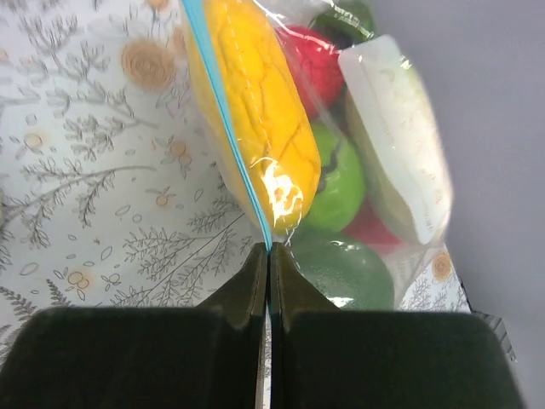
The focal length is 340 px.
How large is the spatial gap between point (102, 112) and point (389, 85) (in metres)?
0.196

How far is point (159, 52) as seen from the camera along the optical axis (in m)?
0.256

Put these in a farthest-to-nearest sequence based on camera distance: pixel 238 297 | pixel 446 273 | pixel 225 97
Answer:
pixel 446 273
pixel 225 97
pixel 238 297

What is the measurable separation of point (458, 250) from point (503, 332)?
0.158m

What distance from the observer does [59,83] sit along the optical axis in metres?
0.221

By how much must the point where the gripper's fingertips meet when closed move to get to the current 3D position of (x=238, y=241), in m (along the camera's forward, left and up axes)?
(0.138, 0.028, -0.009)

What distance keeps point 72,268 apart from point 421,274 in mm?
376

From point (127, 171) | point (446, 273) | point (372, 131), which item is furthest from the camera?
point (446, 273)

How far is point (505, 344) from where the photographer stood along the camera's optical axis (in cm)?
51.8

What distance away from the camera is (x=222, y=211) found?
280mm

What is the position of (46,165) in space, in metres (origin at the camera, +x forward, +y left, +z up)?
(0.217, 0.148, 0.028)

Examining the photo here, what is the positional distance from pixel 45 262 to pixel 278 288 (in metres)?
0.194

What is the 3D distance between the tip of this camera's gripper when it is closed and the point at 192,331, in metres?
0.117

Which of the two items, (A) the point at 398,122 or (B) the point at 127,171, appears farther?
(B) the point at 127,171

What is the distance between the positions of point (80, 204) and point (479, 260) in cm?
49.6

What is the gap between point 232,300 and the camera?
0.083m

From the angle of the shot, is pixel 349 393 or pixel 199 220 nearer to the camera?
pixel 349 393

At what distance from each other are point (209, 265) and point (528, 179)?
0.360 meters

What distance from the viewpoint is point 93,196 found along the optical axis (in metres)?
0.231

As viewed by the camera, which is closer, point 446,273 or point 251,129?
point 251,129

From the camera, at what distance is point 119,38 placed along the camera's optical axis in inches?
9.49

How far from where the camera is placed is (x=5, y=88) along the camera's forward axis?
207 mm

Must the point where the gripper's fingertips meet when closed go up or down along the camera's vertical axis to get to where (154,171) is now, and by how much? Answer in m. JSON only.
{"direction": "up", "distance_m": 0.047}

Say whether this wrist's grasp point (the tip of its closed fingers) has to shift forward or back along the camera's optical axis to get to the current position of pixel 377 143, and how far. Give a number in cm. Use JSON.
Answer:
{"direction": "forward", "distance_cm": 6.0}

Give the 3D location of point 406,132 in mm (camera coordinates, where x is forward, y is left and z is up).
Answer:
(211, -85, 48)

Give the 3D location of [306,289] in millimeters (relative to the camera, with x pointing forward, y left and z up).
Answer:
(91, -9, -22)

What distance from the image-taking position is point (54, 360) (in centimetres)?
3.1
